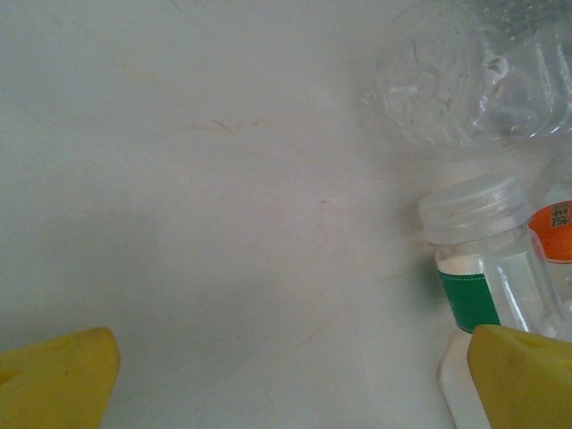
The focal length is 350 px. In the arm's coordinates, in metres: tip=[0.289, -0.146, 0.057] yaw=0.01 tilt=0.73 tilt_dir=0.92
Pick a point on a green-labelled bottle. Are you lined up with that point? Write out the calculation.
Green-labelled bottle: at (483, 268)
Going straight down, the gripper lands at: (240, 319)
Offset right in the picture ≈ 0.084 m
Offset up in the picture ≈ 0.017 m
Picture right, in the arm's axes = (cos(yaw), sin(yaw)) = (cos(0.01), sin(0.01)) = (1.000, 0.010)
Picture up, in the arm's axes = (-sin(yaw), cos(yaw)) = (-0.010, 1.000)
Move = offset right × picture right + offset up × picture up = 0.084 × (1.000, 0.010) + 0.017 × (-0.010, 1.000) = (0.084, 0.018) m
Target = tip + move = (0.289, -0.146) + (0.084, 0.018) = (0.373, -0.128) m
Distance to move = √(0.084² + 0.018²) = 0.086 m
Lined up (within 0.02 m)? 0.086 ≥ 0.02, so no
